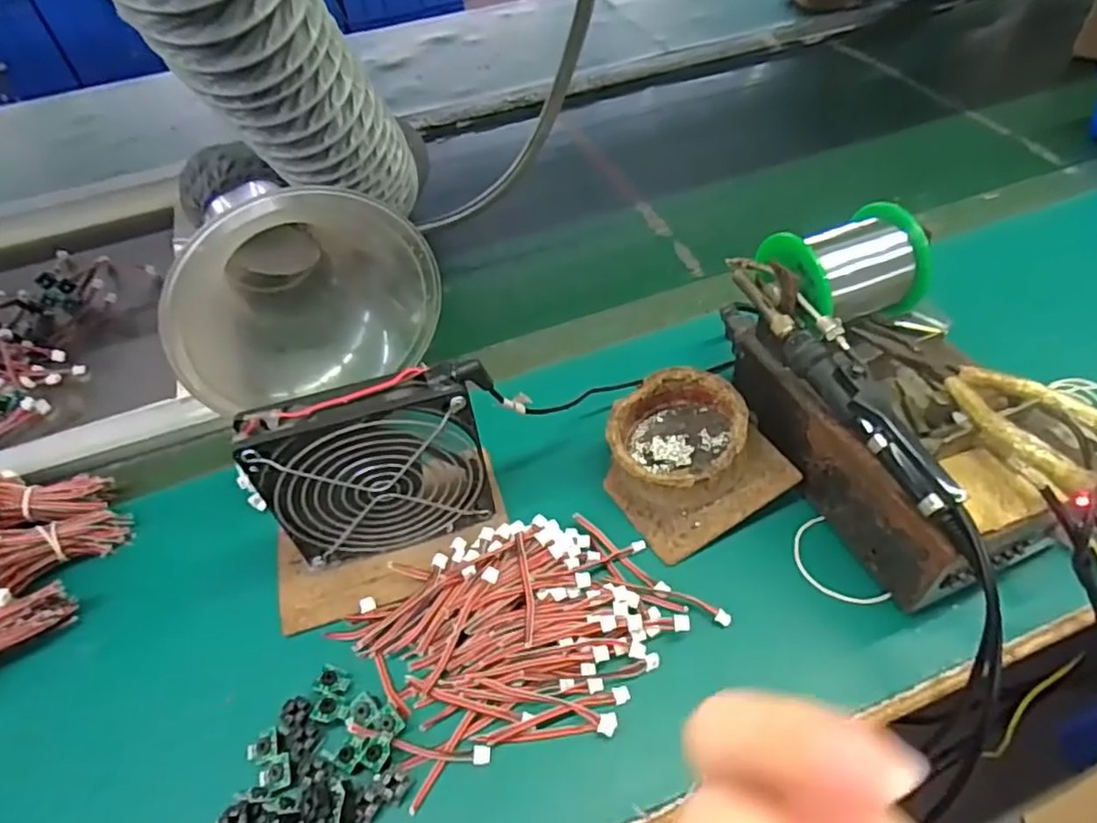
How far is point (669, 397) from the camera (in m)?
0.386
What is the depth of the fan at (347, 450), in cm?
37.0
